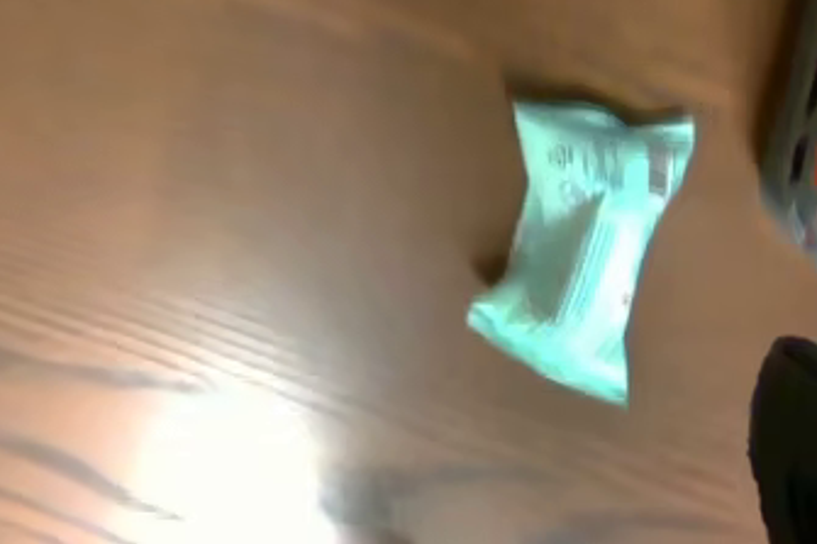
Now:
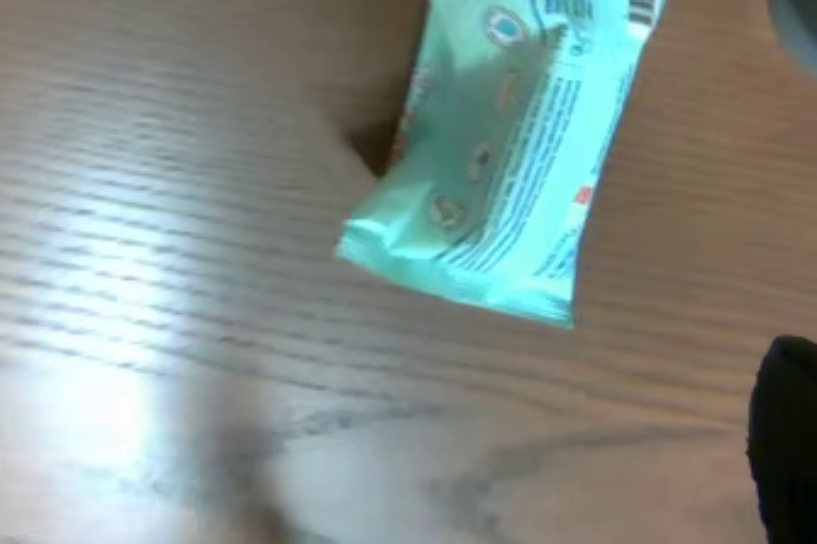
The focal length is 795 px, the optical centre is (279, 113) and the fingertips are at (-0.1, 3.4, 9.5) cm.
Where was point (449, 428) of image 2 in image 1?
[540, 491]
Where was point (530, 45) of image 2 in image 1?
[586, 203]
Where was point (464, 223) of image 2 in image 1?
[546, 310]
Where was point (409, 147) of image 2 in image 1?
[513, 266]
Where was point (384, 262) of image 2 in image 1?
[494, 336]
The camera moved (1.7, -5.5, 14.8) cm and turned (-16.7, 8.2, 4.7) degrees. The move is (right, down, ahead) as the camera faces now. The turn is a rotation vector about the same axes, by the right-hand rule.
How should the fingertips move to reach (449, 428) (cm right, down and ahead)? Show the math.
In image 1: (540, 491)
Lens distortion: small
With the camera's turn undone = (540, 491) rotated by (16.7, -8.2, -4.7) degrees = (420, 212)
Shift in y = 212 − 428 = -216 px
Pixels from centre = 212 − 113 = 99 px
Depth = (focal length × move down − pixels from centre × move ahead) / shift = (795 × (-5.5) − 99 × 14.8) / (-216) = (-4372.5 − 1465.2) / (-216) = -5837.7 / (-216) = 27.0 cm
Right of the camera = (x − centre x) × depth / focal length = (449 − 279) × 27.0 / 795 = 5.8 cm
Down from the camera = (y − centre y) × depth / focal length = (428 − 113) × 27.0 / 795 = 10.7 cm
From the fingertips = (right, down, depth) − fingertips = (5.8, 10.7, 27.0) − (-0.1, 3.4, 9.5) = (5.9, 7.3, 17.5) cm
Would closing now pinch that exact spot? no
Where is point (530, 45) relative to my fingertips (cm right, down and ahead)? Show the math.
In image 1: (586, 203)
Lens distortion: small
With the camera's turn undone = (586, 203) rotated by (16.7, -8.2, -4.7) degrees = (461, -50)
Shift in y = -50 − 45 = -95 px
Pixels from centre = -50 − 113 = -163 px
Depth = (focal length × move down − pixels from centre × move ahead) / shift = (795 × (-5.5) − (-163) × 14.8) / (-95) = (-4372.5 − (-2412.4)) / (-95) = -1960.1 / (-95) = 20.6 cm
Right of the camera = (x − centre x) × depth / focal length = (530 − 279) × 20.6 / 795 = 6.5 cm
Down from the camera = (y − centre y) × depth / focal length = (45 − 113) × 20.6 / 795 = -1.8 cm
From the fingertips = (right, down, depth) − fingertips = (6.5, -1.8, 20.6) − (-0.1, 3.4, 9.5) = (6.6, -5.2, 11.1) cm
Would closing now pinch that exact spot? no
